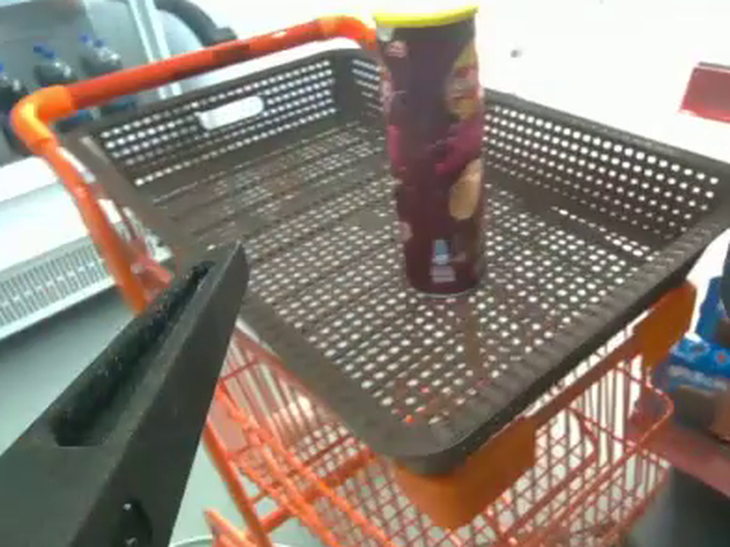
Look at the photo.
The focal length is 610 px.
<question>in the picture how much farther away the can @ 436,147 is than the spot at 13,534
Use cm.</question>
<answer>around 31.2 centimetres</answer>
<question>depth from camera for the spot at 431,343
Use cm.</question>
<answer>around 43.0 centimetres</answer>
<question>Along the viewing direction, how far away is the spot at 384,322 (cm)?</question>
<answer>around 45.3 centimetres</answer>
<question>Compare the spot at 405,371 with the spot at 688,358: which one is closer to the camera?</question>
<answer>the spot at 405,371</answer>
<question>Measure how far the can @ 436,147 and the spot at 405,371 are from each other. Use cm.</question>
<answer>around 15.0 centimetres</answer>
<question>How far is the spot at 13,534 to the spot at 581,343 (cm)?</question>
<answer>around 28.7 centimetres</answer>
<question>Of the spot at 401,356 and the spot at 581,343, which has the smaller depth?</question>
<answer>the spot at 581,343</answer>
